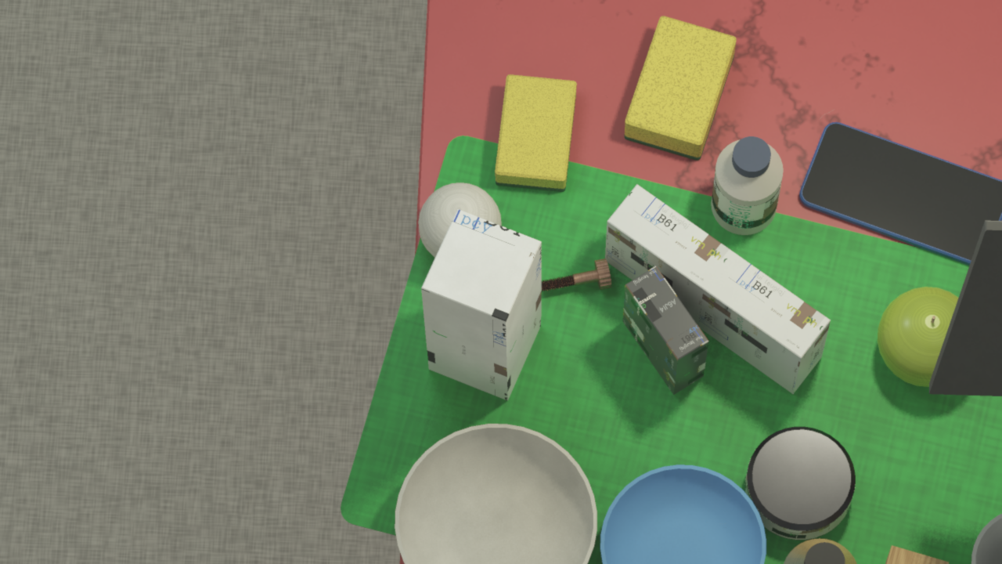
Operator: Distance, the phone at x=900, y=192 to the bolt at x=582, y=278?
Robot: A string stretched from the phone at x=900, y=192 to the bolt at x=582, y=278 would measure 0.27 m.
Operator: Let me know the depth of the bottle at x=747, y=186.
Robot: From the look of it, the bottle at x=747, y=186 is 2.71 m from the camera.
Operator: What depth would a depth sensor at the camera report for the bolt at x=582, y=278?
Robot: From the viewpoint of this photo, the bolt at x=582, y=278 is 2.76 m away.
Operator: How far does the camera sit from the spot at pixel x=654, y=135?
Robot: Measured from the camera, the spot at pixel x=654, y=135 is 2.79 m away.
Operator: If I'm looking through this camera, how far away is the phone at x=900, y=192?
Robot: In this image, the depth of the phone at x=900, y=192 is roughly 2.79 m.
